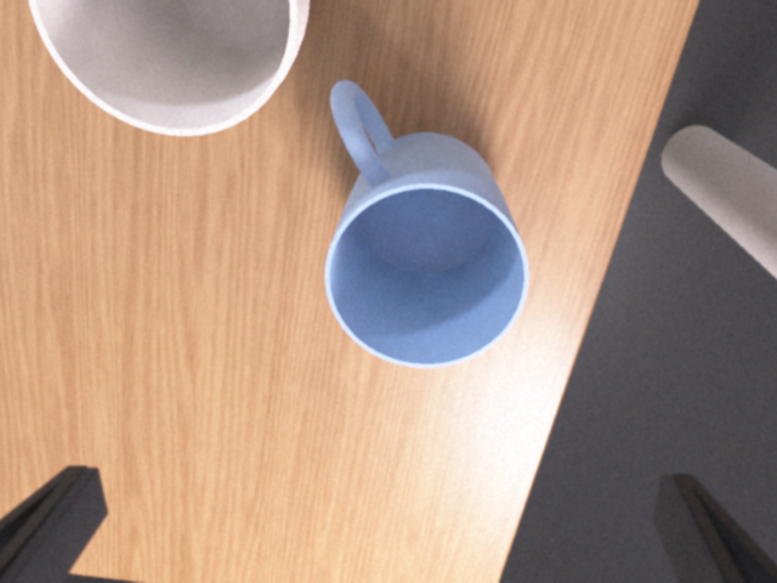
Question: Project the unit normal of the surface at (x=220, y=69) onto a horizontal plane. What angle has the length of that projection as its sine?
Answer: 82°

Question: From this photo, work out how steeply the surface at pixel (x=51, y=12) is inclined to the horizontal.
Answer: 88°

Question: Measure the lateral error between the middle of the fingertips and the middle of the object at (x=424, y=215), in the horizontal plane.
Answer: 4 centimeters

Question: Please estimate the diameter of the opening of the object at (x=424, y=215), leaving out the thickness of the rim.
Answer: 8 centimeters

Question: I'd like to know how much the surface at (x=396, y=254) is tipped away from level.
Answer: 0°

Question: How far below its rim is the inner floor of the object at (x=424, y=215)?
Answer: 9 centimeters

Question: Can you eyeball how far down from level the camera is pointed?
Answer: 63°

